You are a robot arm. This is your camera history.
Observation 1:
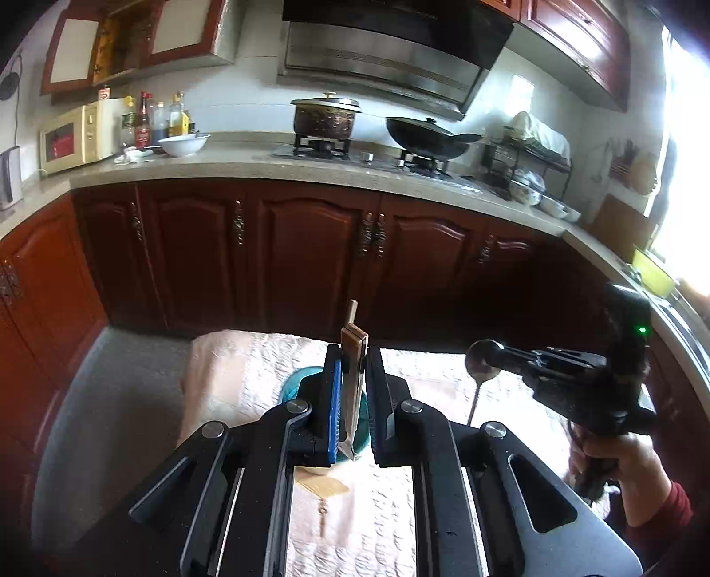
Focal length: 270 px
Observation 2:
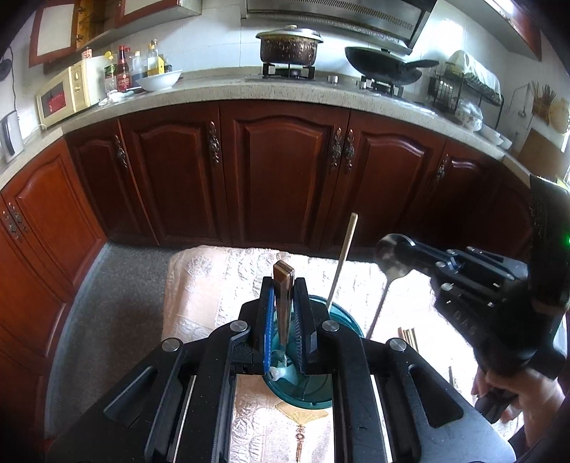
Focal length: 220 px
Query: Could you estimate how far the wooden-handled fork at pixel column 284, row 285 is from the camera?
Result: 11.7 cm
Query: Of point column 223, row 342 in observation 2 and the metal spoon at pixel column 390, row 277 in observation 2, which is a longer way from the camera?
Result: The metal spoon at pixel column 390, row 277 in observation 2
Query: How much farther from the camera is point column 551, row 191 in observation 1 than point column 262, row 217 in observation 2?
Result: 30.0 cm
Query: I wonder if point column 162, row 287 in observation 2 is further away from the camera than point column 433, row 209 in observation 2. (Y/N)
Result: Y
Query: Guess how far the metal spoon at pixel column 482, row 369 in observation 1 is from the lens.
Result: 23.6 cm
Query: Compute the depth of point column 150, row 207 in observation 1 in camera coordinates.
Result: 70.3 cm
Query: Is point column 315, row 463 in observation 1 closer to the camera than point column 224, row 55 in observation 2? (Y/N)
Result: Y
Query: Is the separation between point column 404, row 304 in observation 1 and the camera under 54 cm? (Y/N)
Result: N
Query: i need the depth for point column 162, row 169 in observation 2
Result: 72.7 cm
